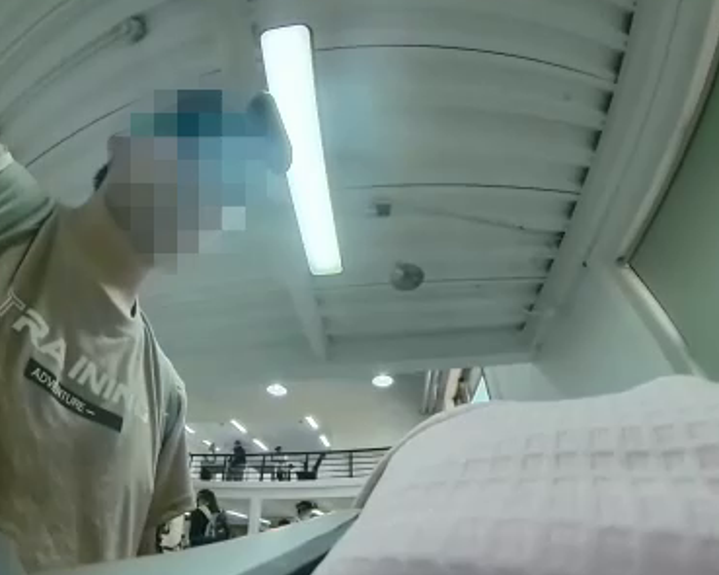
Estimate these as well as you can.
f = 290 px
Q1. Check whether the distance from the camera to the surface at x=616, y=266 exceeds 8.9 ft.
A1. no

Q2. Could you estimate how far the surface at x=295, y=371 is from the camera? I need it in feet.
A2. 8.4 ft

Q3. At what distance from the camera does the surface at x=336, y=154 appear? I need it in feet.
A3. 5.4 ft

